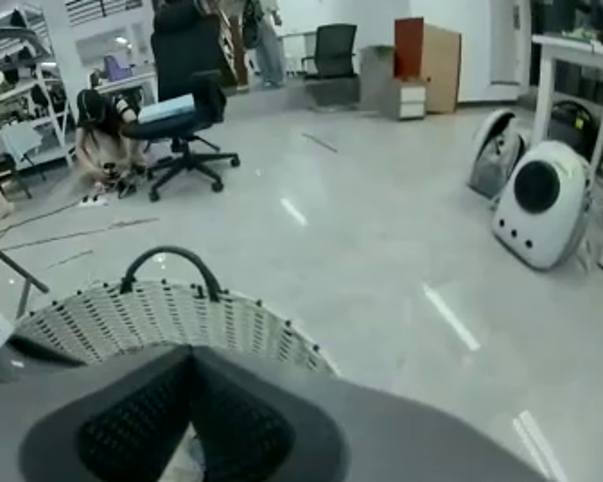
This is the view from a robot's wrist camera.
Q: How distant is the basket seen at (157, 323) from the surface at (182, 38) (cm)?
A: It comes to 173.8 cm.
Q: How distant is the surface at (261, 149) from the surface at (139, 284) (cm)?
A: It comes to 191.2 cm.
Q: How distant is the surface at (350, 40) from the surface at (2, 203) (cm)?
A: It comes to 385.5 cm.
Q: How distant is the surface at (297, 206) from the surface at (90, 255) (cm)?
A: It comes to 101.2 cm.
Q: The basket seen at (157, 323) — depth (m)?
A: 0.357 m from the camera.
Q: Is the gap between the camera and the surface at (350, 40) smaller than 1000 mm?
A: No
